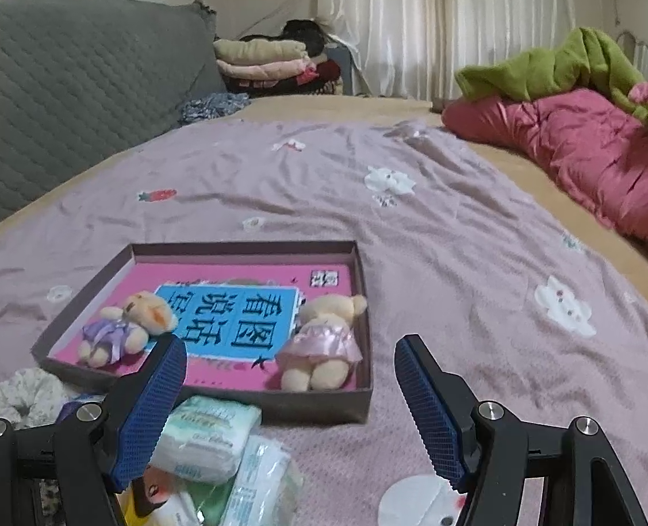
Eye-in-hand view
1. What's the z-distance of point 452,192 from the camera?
60.2 centimetres or so.
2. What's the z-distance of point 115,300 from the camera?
36.5 centimetres or so.
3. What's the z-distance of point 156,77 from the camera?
112.1 centimetres or so.
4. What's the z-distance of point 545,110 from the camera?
75.9 centimetres or so.
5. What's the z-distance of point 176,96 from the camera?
126.9 centimetres or so.
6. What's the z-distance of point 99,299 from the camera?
35.5 centimetres or so.
